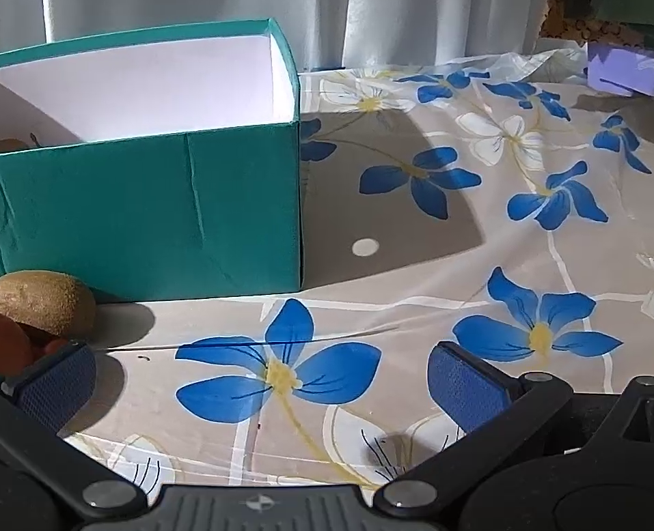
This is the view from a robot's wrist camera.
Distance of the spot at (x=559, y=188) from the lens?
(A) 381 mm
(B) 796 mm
A
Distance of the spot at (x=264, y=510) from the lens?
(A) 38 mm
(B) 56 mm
B
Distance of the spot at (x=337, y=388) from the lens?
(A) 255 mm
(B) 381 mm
A
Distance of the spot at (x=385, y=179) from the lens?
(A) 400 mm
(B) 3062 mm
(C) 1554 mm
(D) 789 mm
A
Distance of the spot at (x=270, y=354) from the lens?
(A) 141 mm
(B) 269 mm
B
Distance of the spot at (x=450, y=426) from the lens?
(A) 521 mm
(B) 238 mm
B
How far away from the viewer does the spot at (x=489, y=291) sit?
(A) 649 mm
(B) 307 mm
B
